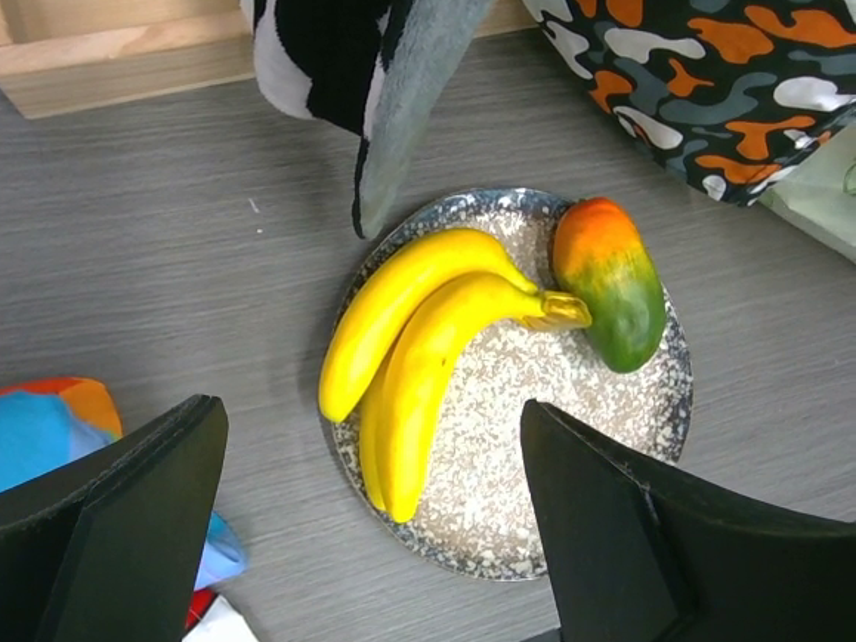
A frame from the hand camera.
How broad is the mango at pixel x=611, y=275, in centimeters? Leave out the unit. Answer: 5.3
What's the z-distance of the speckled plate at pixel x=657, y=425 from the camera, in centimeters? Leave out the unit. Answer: 43.1
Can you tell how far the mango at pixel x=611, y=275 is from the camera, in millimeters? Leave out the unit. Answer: 377
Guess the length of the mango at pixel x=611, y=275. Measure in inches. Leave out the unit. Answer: 4.5
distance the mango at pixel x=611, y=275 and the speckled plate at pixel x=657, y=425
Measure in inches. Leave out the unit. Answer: 5.2
